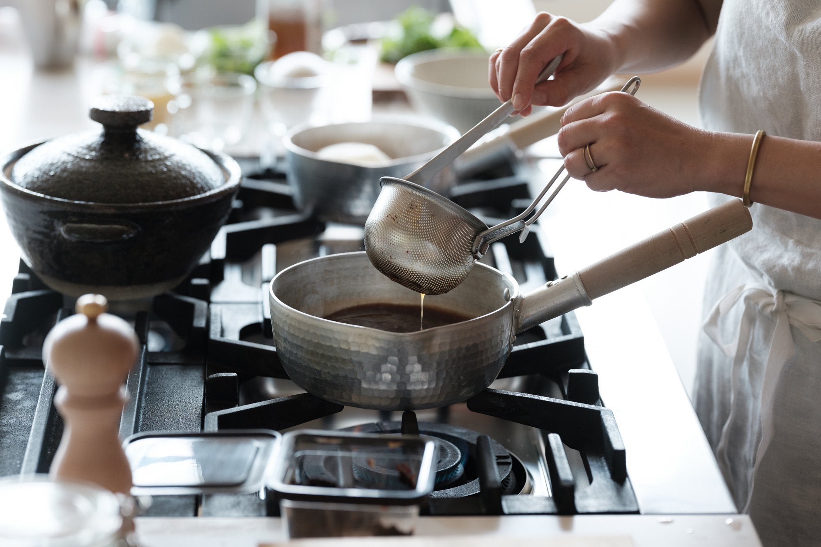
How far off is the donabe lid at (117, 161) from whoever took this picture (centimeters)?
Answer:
Approximately 106.4 cm
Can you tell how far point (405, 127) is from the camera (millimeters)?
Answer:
Approximately 1444 mm
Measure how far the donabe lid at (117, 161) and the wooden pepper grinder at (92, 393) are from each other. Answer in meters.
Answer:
Approximately 0.343 m
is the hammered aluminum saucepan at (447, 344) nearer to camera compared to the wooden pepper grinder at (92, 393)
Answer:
No
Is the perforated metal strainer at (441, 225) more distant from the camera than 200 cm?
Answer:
No
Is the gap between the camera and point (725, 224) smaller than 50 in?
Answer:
Yes
